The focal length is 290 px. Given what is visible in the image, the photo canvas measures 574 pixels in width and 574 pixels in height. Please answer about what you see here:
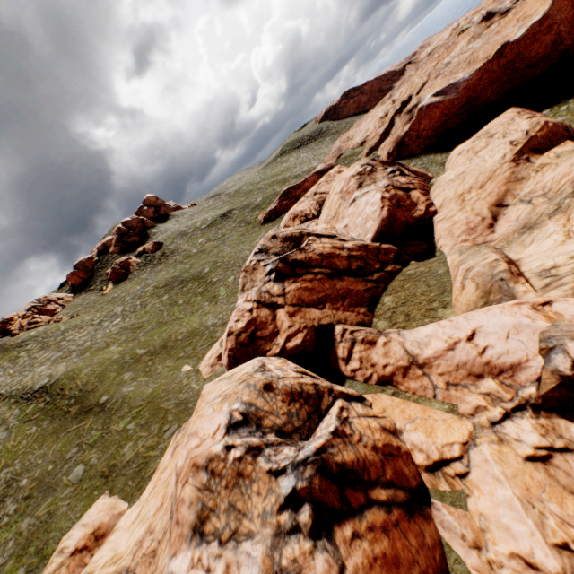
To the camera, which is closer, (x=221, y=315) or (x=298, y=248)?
(x=298, y=248)

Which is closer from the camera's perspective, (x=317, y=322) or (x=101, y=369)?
(x=317, y=322)

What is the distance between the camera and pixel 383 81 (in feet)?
254

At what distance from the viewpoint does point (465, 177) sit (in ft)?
85.6

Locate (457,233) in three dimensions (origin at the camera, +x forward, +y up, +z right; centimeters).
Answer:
(2298, 427, 1368)

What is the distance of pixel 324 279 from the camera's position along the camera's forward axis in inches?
894

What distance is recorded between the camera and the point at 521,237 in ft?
64.1

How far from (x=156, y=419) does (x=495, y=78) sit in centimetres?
5591

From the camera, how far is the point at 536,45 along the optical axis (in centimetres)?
3572

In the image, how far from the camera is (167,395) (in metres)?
24.4

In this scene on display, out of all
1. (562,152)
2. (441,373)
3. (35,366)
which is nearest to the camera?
(441,373)

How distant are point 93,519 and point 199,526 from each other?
11.7m

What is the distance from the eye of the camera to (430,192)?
1113 inches

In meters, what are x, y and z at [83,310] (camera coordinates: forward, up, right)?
(50.69, -4.20, -35.88)

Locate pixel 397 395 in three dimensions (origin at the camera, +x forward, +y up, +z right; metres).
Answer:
(16.30, -6.19, 6.29)

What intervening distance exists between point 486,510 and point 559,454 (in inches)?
140

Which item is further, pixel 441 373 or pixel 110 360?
pixel 110 360

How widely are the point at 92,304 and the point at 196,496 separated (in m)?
51.7

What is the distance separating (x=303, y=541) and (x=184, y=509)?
4850 millimetres

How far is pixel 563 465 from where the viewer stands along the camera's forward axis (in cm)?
1071

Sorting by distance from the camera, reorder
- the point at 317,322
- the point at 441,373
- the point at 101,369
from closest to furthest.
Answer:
1. the point at 441,373
2. the point at 317,322
3. the point at 101,369

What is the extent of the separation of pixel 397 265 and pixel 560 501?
1692cm

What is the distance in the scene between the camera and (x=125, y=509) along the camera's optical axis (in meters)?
18.0
